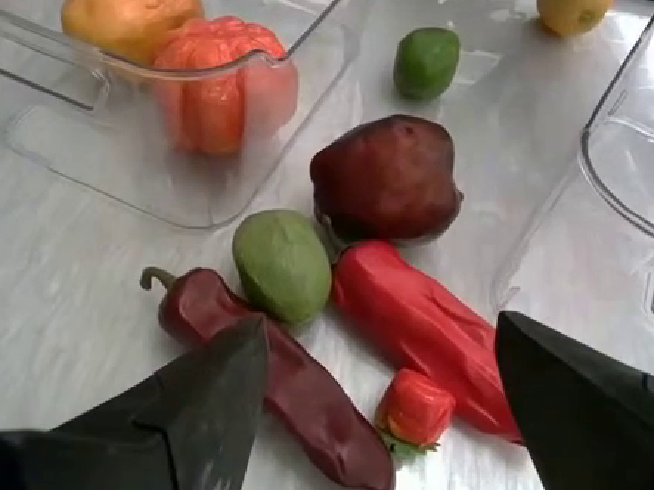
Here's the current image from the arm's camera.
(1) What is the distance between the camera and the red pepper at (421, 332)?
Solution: Approximately 0.212 meters
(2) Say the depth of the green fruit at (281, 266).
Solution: Approximately 0.207 meters
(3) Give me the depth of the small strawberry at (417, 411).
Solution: Approximately 0.194 meters
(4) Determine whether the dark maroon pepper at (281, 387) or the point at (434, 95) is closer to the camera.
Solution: The dark maroon pepper at (281, 387)
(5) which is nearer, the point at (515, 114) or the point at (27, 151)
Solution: The point at (27, 151)
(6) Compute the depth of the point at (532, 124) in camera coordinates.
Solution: Approximately 0.349 meters
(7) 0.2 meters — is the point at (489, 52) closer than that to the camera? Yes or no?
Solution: No
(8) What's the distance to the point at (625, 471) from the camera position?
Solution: Approximately 0.064 meters
